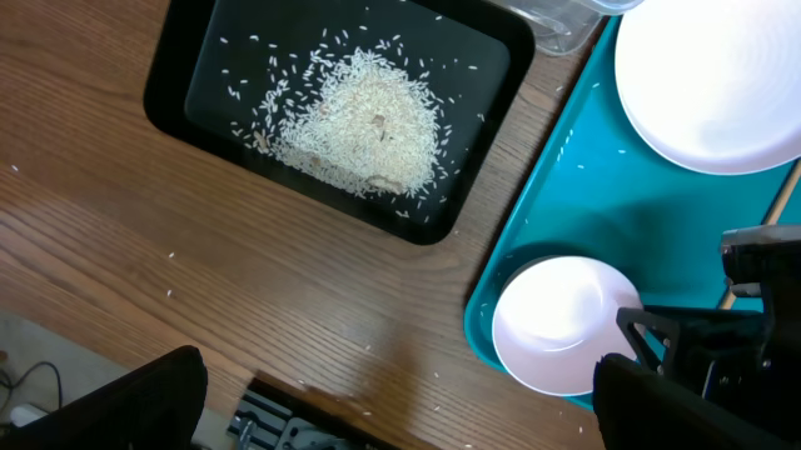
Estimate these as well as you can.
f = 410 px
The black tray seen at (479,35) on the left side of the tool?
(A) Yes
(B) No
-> B
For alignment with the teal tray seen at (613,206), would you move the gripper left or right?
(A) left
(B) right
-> B
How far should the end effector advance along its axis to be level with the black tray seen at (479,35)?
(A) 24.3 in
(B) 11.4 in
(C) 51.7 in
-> B
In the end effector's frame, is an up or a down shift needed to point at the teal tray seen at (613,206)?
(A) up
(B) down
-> B
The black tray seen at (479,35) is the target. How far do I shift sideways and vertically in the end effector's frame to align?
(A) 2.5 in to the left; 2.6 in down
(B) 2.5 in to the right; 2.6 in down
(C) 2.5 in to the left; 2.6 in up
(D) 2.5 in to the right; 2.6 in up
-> D
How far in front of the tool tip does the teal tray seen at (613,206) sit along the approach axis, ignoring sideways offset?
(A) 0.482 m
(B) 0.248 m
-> B
